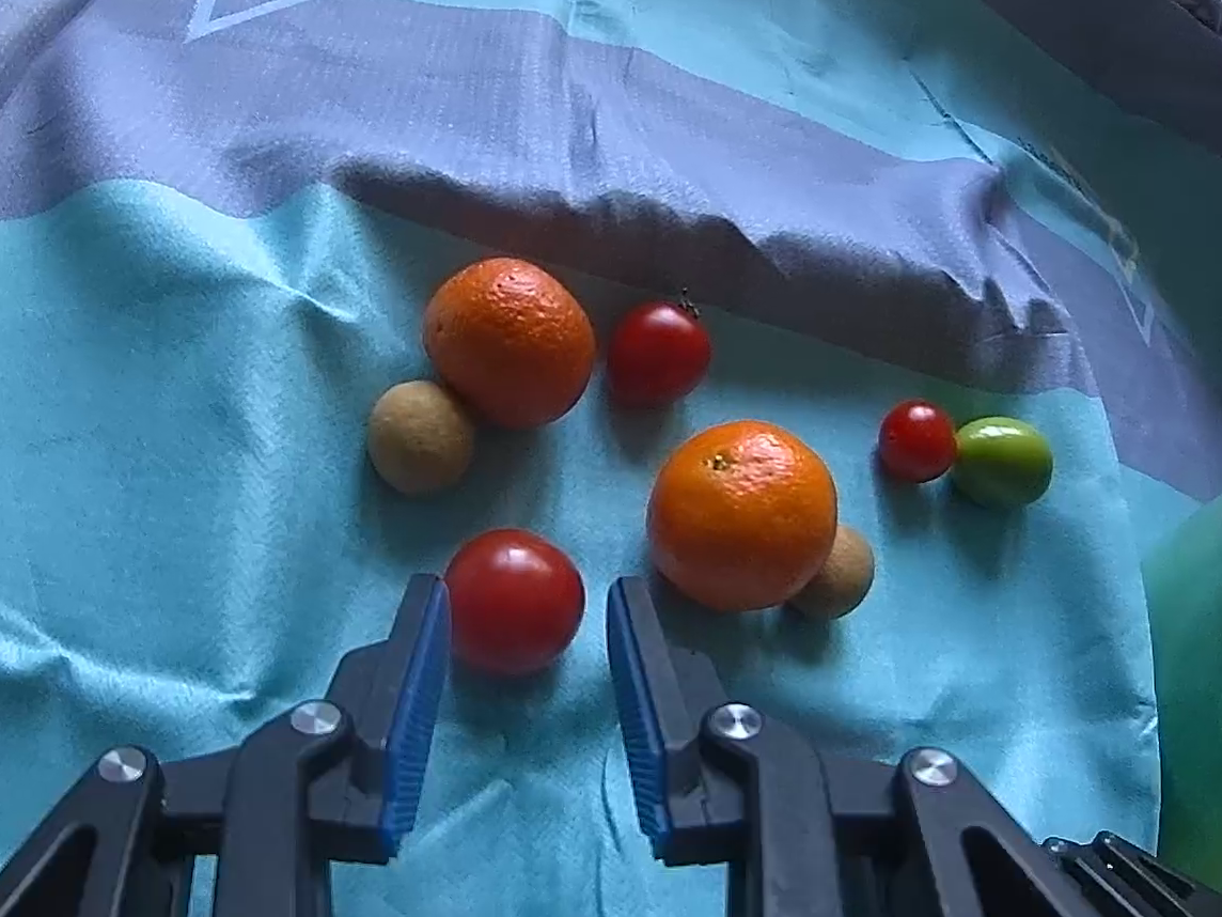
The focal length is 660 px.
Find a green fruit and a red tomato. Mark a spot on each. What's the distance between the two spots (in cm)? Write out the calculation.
Green fruit: pixel (1004, 462), depth ≈ 18.2 cm
Red tomato: pixel (512, 599), depth ≈ 12.9 cm
Difference in the image plane ≈ 16.5 cm
Depth difference = 18.2 − 12.9 = 5.3 cm
Straight-line distance = √(difference in the image plane² + depth difference²) = √(16.5² + 5.3²) = 17.3 cm
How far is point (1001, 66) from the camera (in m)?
0.372
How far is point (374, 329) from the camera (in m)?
0.156
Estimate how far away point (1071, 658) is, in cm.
16.8
